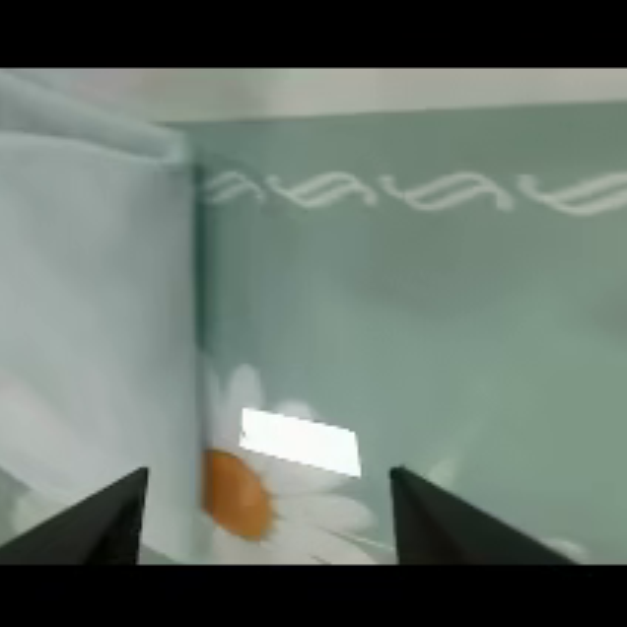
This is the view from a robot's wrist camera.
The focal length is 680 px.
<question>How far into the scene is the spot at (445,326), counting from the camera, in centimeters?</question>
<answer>19.3 centimeters or so.</answer>
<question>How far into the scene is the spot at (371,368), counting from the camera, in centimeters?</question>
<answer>21.2 centimeters or so.</answer>
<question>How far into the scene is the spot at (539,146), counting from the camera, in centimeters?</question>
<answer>16.4 centimeters or so.</answer>
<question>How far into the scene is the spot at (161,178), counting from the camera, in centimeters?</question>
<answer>22.3 centimeters or so.</answer>
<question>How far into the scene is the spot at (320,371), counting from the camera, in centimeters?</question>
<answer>22.2 centimeters or so.</answer>
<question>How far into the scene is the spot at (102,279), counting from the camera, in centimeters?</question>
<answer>24.2 centimeters or so.</answer>
